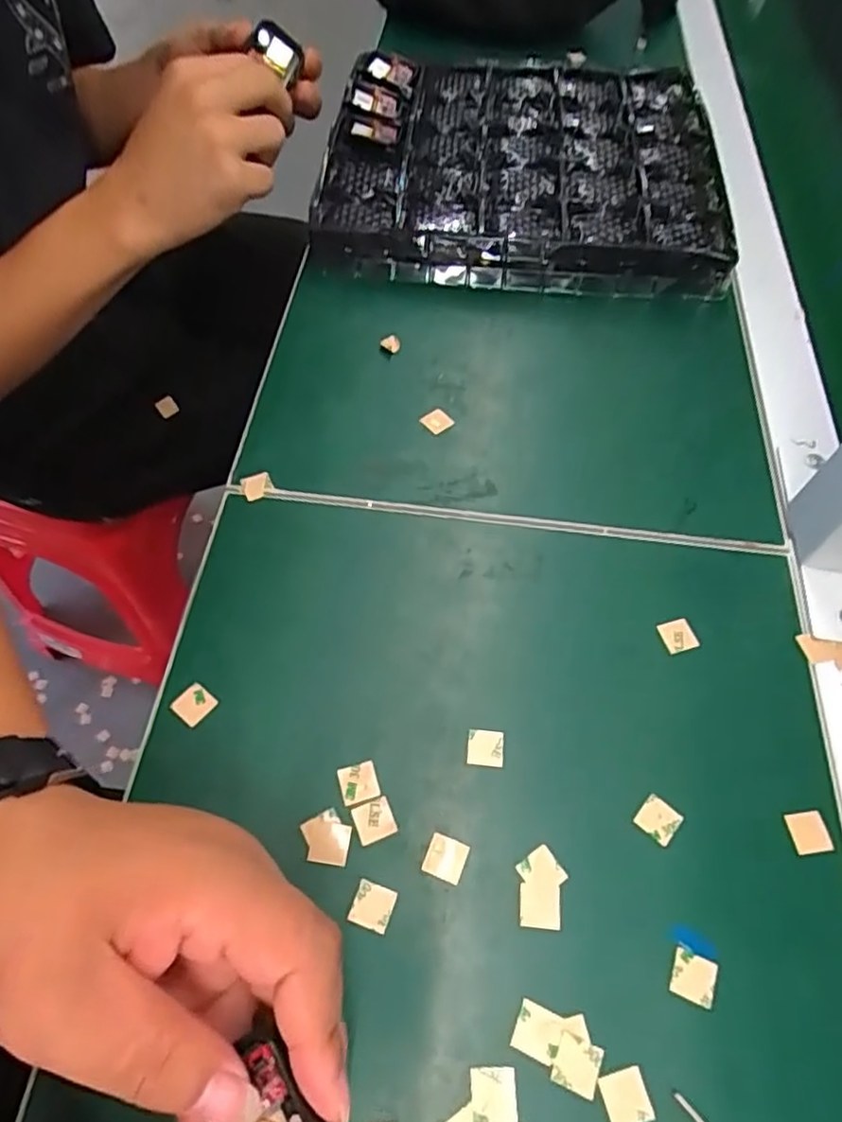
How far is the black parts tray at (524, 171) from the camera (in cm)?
50.1
